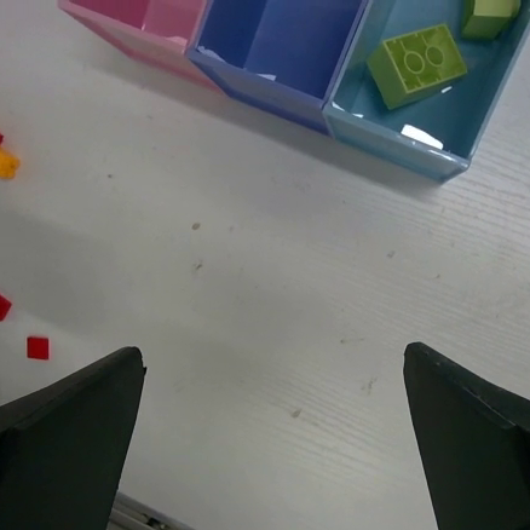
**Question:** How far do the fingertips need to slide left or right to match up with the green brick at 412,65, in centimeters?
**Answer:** 7.5 cm to the right

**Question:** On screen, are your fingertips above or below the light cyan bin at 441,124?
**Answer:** below

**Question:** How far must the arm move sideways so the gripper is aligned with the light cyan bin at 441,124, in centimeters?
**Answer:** 9.7 cm to the right

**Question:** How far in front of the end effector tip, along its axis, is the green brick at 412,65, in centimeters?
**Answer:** 18.8 cm

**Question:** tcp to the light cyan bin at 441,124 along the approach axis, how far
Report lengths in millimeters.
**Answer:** 180 mm

